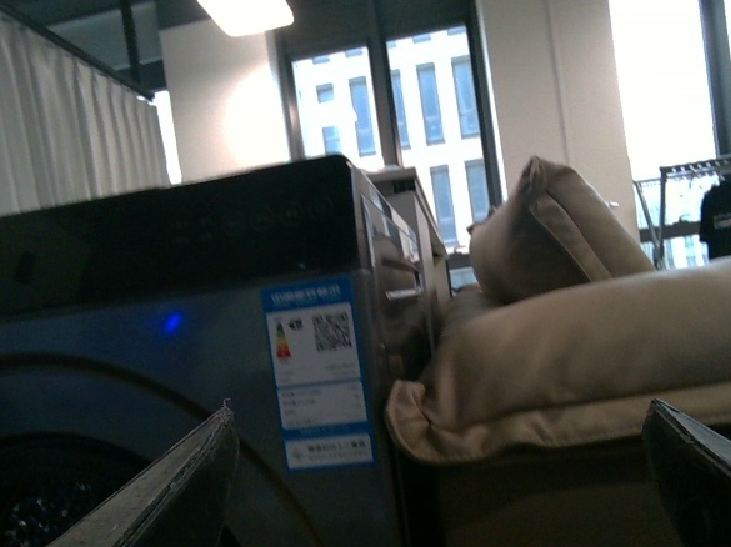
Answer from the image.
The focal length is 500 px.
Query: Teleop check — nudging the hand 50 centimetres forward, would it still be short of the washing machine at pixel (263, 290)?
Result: no
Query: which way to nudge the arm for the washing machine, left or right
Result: left
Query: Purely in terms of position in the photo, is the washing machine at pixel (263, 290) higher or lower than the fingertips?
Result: higher
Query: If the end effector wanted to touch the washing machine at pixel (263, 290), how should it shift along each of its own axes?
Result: left 9.6 centimetres, down 9.6 centimetres, forward 23.3 centimetres
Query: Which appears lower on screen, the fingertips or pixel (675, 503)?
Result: pixel (675, 503)
